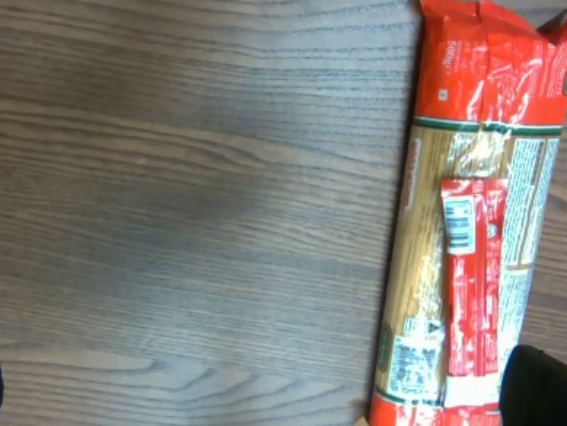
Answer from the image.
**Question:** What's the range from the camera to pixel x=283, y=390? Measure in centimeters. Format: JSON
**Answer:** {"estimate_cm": 34.0}

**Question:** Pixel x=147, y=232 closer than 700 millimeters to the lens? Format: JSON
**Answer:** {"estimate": true}

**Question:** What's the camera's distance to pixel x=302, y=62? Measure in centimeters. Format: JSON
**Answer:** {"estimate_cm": 27.5}

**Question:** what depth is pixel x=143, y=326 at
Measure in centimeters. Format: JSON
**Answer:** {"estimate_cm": 31.7}

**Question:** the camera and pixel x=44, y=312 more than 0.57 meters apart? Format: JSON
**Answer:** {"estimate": false}

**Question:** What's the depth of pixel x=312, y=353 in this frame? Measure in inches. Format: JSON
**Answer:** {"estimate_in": 13.1}

